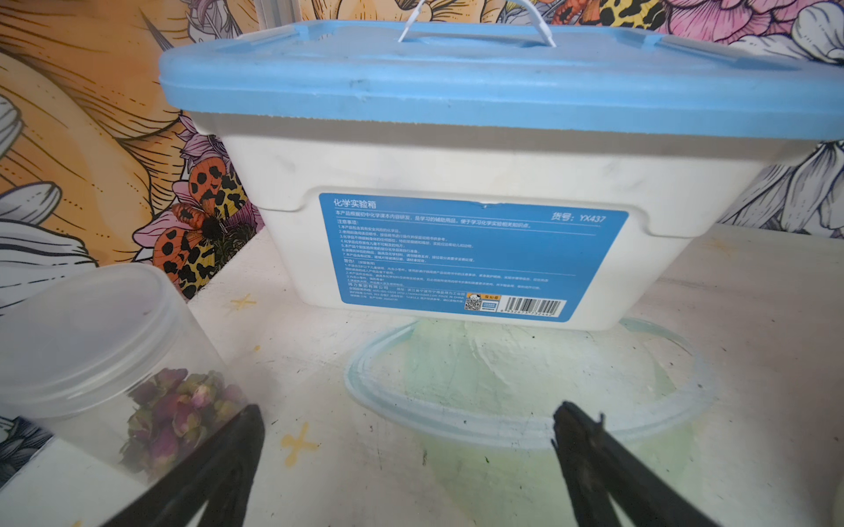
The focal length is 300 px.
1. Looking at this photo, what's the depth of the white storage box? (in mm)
151 millimeters.
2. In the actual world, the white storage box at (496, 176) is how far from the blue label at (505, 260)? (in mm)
60 millimeters.
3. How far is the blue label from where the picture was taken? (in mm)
191 millimeters.
